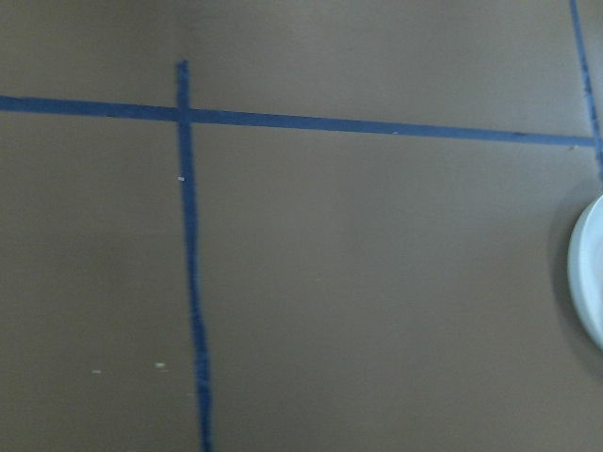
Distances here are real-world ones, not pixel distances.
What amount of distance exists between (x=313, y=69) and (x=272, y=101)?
45 mm

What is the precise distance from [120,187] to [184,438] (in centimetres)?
16.5

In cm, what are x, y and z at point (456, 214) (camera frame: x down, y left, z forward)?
(-1.2, -13.0, 36.9)

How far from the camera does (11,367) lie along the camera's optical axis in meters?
0.25

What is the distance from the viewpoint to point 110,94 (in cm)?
28.8

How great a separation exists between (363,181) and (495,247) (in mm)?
135

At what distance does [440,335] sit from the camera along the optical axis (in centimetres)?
34.9

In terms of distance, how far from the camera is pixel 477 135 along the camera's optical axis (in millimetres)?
387

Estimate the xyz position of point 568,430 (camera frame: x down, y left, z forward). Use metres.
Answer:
(0.176, -0.232, 0.379)

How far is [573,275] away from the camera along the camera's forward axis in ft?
1.28

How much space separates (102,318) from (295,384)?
0.442 ft

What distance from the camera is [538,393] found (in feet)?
1.23

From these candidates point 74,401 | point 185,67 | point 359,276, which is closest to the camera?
point 74,401

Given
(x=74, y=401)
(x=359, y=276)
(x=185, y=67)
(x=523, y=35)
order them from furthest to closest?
1. (x=523, y=35)
2. (x=359, y=276)
3. (x=185, y=67)
4. (x=74, y=401)

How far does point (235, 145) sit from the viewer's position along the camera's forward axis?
1.025ft

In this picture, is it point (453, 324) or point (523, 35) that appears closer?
point (453, 324)

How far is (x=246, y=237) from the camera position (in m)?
0.31

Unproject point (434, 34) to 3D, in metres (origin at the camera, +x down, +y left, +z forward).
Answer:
(-0.171, -0.117, 0.385)

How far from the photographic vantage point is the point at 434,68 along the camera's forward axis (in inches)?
14.98

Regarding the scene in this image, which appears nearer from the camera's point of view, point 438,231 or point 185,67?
point 185,67

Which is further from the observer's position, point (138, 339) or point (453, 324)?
point (453, 324)

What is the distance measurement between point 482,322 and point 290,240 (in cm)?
17.9

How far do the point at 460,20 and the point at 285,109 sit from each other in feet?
0.65
